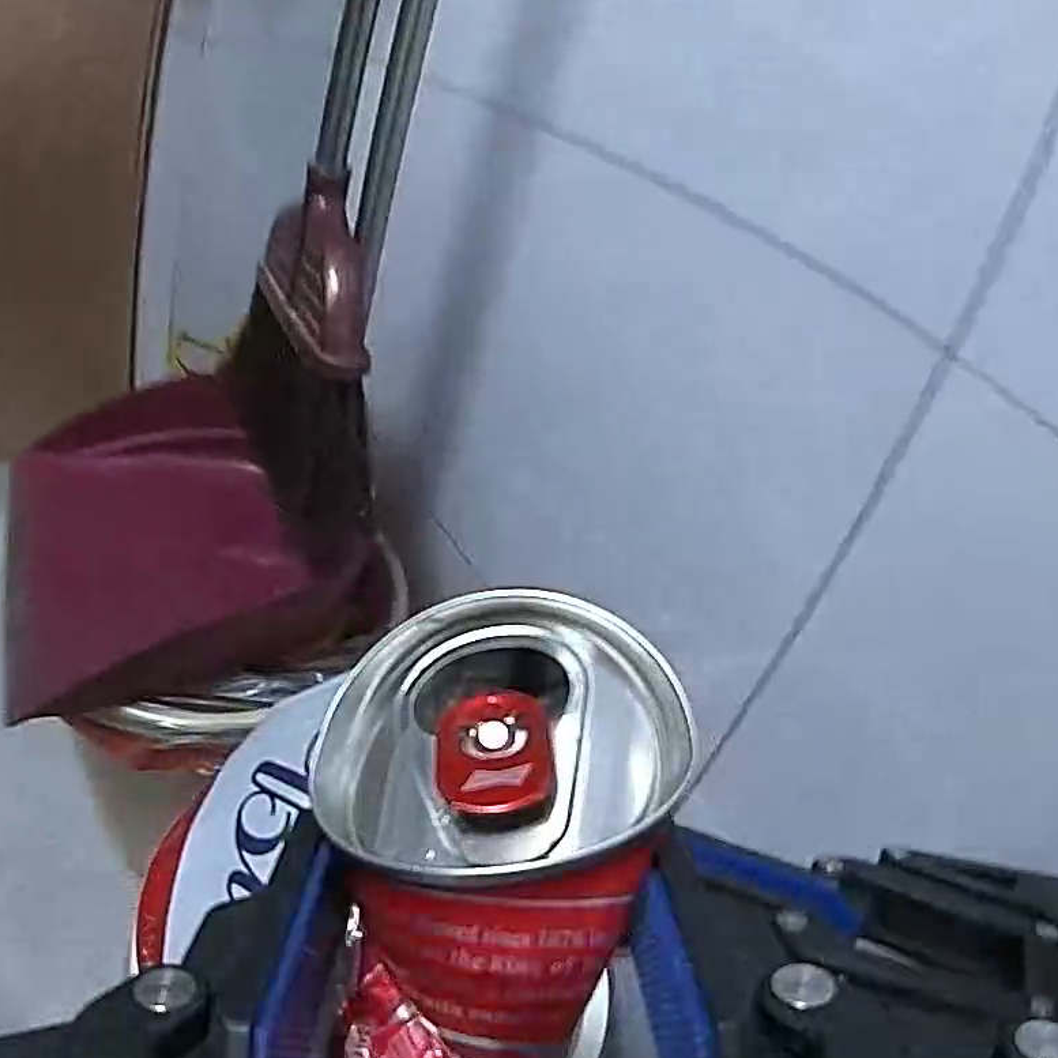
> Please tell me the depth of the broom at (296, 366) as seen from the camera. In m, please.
Roughly 0.451 m
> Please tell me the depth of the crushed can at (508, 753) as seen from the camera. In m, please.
Roughly 0.110 m
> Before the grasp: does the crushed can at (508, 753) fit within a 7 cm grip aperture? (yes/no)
Yes
